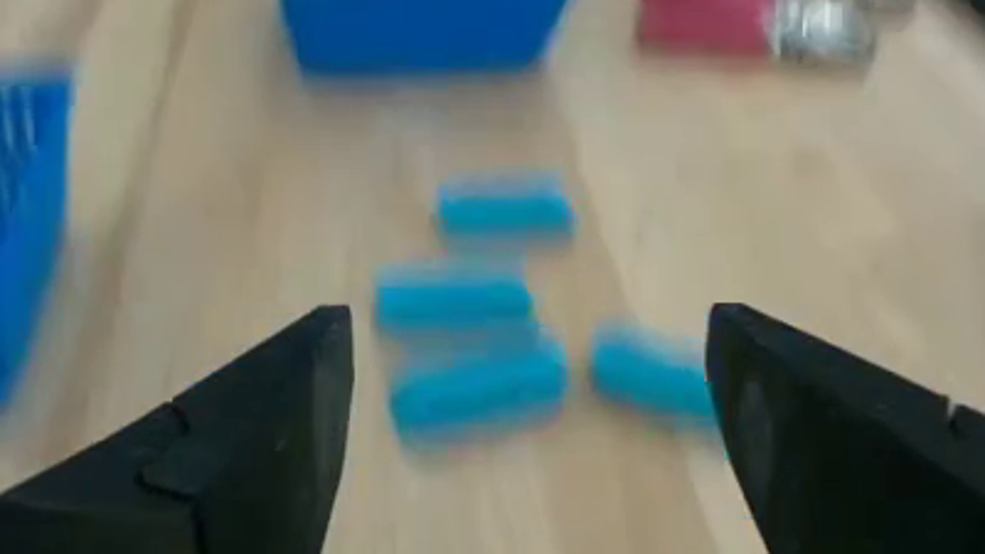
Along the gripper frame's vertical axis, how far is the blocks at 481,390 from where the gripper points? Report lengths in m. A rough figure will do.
down by 0.09
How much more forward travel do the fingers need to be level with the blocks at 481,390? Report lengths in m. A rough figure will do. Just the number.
0.12
